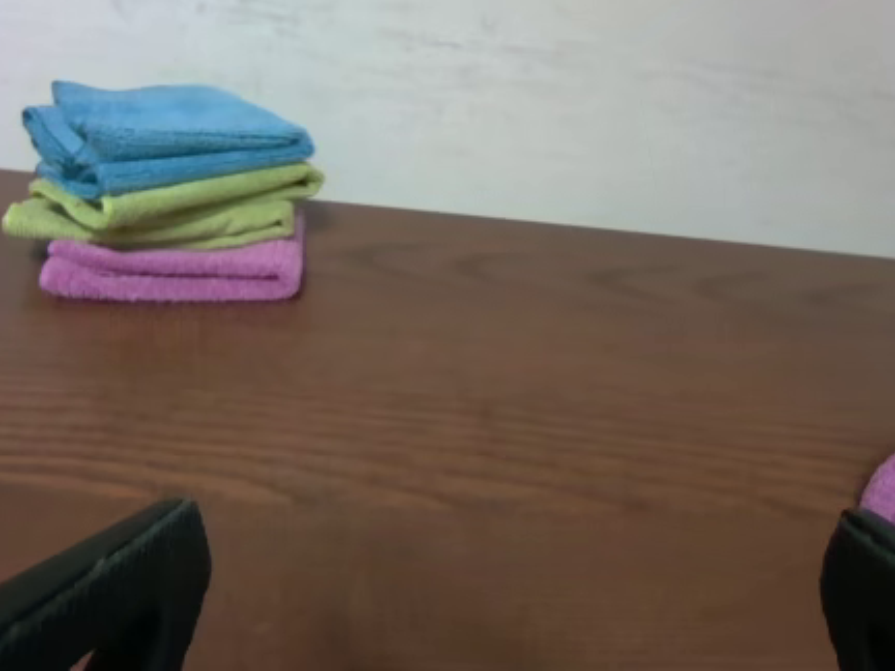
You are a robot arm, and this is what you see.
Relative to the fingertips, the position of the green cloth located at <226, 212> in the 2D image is higher.
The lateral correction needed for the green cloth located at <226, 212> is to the left.
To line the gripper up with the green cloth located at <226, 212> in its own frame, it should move 194 mm to the left and 75 mm down.
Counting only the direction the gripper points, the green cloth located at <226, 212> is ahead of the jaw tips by 364 mm.
